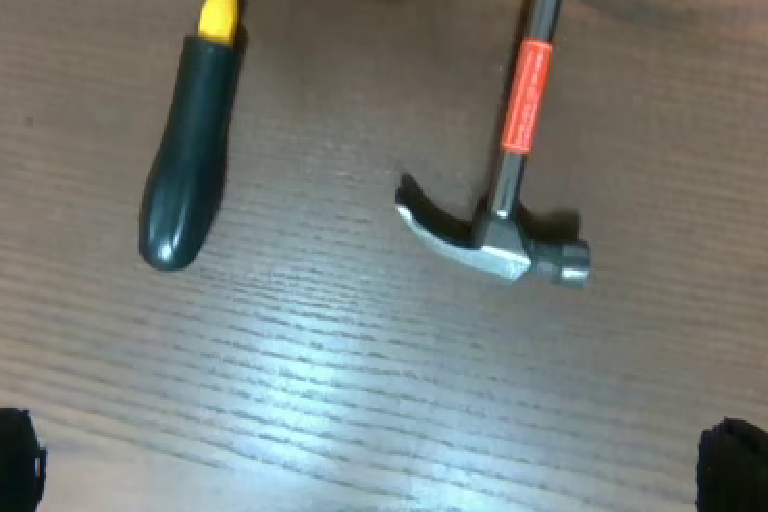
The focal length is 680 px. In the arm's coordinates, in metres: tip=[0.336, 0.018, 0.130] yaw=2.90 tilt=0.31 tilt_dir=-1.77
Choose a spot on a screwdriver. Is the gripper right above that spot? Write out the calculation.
Screwdriver: pixel (184, 188)
Going straight down, the gripper lands at: (375, 252)
Offset right in the picture: about -0.061 m
Offset up in the picture: about 0.023 m
Picture right, in the arm's axes = (cos(yaw), sin(yaw)) = (cos(2.90), sin(2.90)) = (-0.971, 0.239)
Picture up, in the arm's axes = (-sin(yaw), cos(yaw)) = (-0.239, -0.971)
Move = offset right * picture right + offset up * picture up = -0.061 * (-0.971, 0.239) + 0.023 * (-0.239, -0.971) = (0.054, -0.037) m
Target = tip + move = (0.336, 0.018) + (0.054, -0.037) = (0.390, -0.019) m
Length of the move = sqrt(0.054^2 + (-0.037)^2) = 0.065 m
Lined up (within 0.02 m)? 0.065 >= 0.02, so no
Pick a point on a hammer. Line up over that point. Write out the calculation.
Hammer: pixel (488, 244)
Going straight down, the gripper lands at: (375, 252)
Offset right in the picture: about 0.037 m
Offset up in the picture: about 0.006 m
Picture right, in the arm's axes = (cos(yaw), sin(yaw)) = (cos(2.90), sin(2.90)) = (-0.971, 0.239)
Picture up, in the arm's axes = (-sin(yaw), cos(yaw)) = (-0.239, -0.971)
Move = offset right * picture right + offset up * picture up = 0.037 * (-0.971, 0.239) + 0.006 * (-0.239, -0.971) = (-0.037, 0.003) m
Target = tip + move = (0.336, 0.018) + (-0.037, 0.003) = (0.299, 0.021) m
Length of the move = sqrt((-0.037)^2 + 0.003^2) = 0.037 m
Lined up before moving (within 0.02 m)? 0.037 >= 0.02, so no
